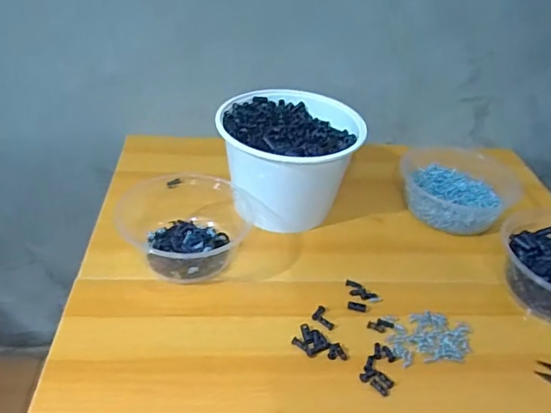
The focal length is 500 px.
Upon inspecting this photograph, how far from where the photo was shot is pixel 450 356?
440mm

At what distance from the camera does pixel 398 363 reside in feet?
1.423

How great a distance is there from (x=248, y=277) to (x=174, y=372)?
127 mm

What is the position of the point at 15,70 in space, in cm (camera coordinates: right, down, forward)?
(-33.5, -17.5, 64.5)

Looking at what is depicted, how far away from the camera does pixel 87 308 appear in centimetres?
45.3

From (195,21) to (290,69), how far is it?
0.135 m

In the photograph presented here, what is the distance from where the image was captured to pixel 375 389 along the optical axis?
0.412 m

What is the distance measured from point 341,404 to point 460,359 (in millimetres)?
118

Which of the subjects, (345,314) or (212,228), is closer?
(345,314)

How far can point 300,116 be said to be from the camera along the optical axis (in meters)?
0.602

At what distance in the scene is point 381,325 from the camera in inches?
18.29

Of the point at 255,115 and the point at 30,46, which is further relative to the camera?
the point at 30,46

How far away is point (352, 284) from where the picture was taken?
1.660 feet

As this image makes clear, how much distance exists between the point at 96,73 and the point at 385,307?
0.453m

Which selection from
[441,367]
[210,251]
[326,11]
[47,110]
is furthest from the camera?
[47,110]

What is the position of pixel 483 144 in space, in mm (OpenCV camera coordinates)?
(296, -88, 710)

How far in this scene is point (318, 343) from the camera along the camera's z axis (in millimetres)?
443

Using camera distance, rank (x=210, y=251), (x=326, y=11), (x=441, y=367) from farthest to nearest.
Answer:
(x=326, y=11)
(x=210, y=251)
(x=441, y=367)

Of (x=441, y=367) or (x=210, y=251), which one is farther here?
(x=210, y=251)

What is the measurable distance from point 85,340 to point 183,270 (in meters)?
0.112

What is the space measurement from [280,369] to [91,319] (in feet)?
0.567

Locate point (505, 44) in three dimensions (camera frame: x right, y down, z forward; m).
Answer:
(0.294, -0.207, 0.638)

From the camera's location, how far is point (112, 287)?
18.73 inches
